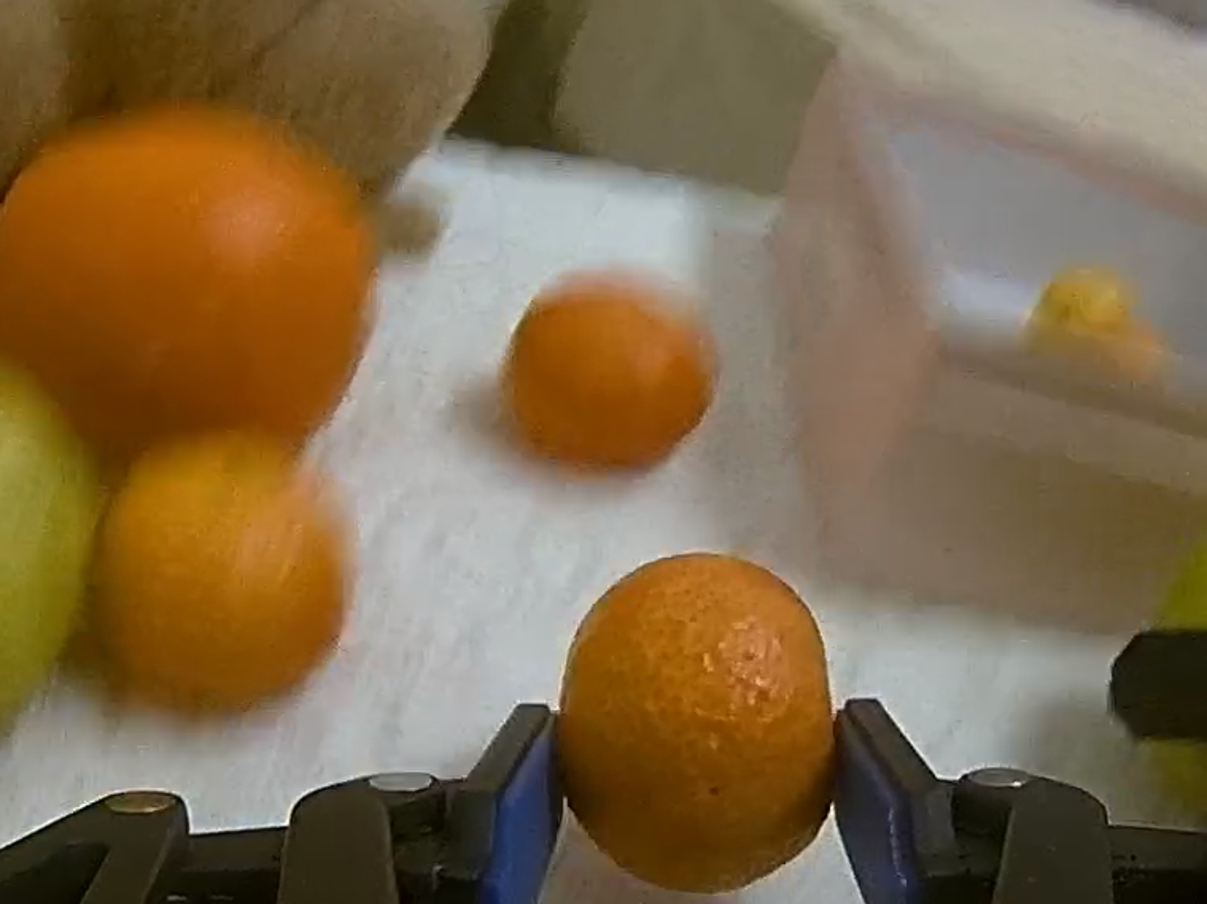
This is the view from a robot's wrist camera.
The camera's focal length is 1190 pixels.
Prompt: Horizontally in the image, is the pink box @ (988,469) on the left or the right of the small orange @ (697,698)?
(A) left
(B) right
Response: B

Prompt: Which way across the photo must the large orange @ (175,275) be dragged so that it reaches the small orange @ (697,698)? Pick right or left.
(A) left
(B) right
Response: B

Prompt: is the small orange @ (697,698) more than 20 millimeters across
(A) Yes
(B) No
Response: A

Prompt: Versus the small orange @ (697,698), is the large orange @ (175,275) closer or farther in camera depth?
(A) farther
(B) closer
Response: A

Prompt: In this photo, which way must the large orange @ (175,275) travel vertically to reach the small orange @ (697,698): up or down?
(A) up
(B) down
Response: B

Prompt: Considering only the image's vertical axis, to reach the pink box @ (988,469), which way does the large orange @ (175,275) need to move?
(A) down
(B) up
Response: A

